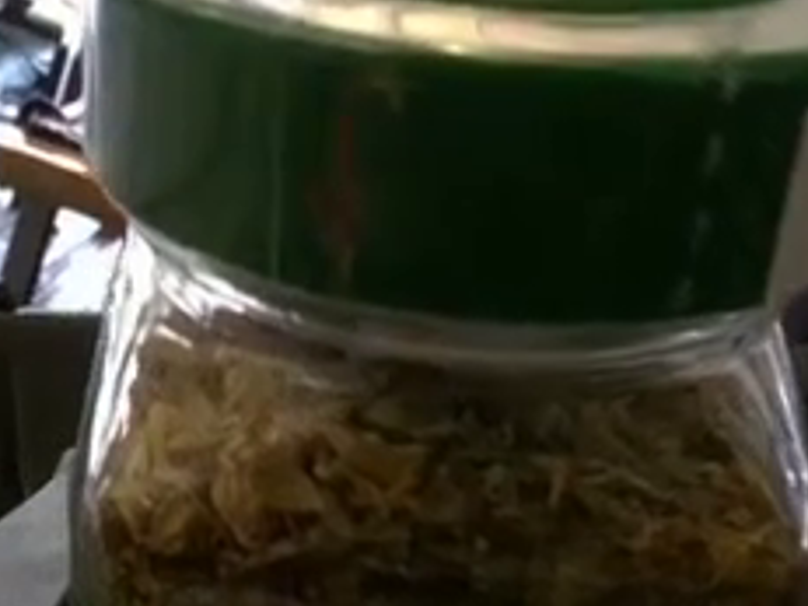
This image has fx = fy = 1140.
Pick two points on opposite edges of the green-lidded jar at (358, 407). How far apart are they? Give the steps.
Physical size ≈ 4.3 cm
Edges: (96, 400), (802, 421)
Size in the image = √((802 - 96)² + (421 - 400)²) = 706 px
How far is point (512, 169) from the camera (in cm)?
5.5
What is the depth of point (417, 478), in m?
0.062
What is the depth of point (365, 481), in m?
0.062
